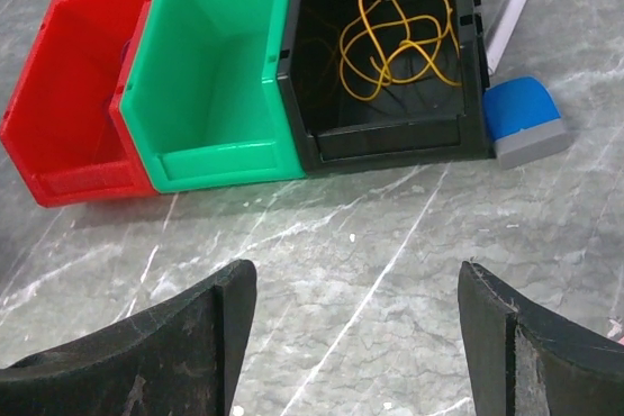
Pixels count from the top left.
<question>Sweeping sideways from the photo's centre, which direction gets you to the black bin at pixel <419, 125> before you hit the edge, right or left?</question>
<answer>right</answer>
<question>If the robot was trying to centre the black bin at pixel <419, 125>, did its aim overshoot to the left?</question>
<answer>yes</answer>
